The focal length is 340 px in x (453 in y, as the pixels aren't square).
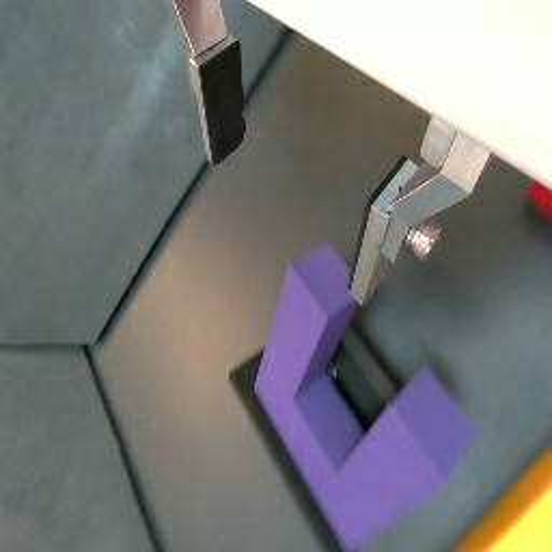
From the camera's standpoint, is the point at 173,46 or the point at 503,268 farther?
the point at 173,46

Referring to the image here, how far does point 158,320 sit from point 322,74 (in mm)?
232

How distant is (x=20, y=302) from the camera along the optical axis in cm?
34.6

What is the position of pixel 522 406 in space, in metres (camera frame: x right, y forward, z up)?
(0.151, 0.199, -0.059)

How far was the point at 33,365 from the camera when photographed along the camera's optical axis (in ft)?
1.17

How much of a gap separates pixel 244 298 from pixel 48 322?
22.2 cm

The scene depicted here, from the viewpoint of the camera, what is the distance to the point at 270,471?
0.869 ft

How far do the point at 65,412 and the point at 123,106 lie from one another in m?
0.23

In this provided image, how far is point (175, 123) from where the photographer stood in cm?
31.5

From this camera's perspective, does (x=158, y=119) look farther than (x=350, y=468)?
Yes

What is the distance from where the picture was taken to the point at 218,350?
30.1 cm

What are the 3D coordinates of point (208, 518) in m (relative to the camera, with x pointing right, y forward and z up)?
(-0.053, 0.284, -0.155)

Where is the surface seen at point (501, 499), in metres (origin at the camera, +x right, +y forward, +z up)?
(0.137, 0.197, -0.099)

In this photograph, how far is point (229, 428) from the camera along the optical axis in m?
0.29

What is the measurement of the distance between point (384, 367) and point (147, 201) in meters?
0.25

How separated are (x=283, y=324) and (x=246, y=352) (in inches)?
4.00

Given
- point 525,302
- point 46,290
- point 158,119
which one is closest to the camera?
point 525,302

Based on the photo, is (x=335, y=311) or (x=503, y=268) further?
(x=503, y=268)

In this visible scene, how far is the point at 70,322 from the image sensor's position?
355 millimetres

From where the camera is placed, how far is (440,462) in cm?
13.7

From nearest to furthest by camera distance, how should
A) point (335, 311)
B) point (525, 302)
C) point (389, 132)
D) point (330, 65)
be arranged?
point (335, 311), point (525, 302), point (389, 132), point (330, 65)

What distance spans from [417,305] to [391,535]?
0.12 m

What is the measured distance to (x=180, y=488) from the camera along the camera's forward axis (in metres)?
0.30
